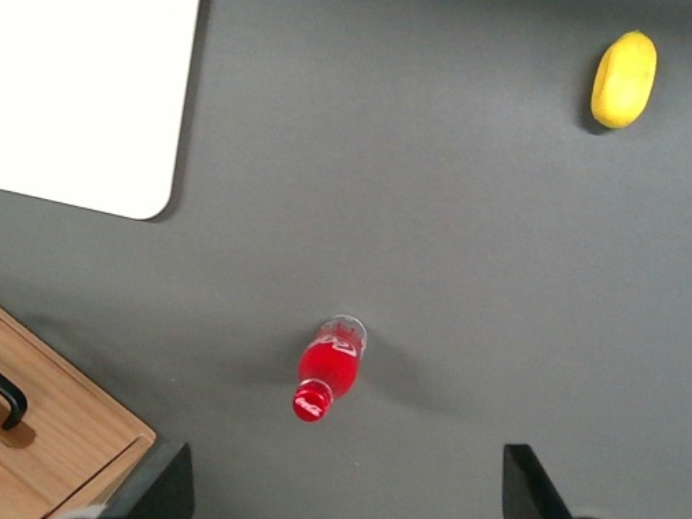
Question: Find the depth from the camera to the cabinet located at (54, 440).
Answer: 517mm

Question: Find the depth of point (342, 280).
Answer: 578mm

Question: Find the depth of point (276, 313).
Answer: 591mm

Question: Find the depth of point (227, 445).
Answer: 620mm

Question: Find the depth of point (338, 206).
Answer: 568mm

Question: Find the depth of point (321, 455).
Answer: 609mm

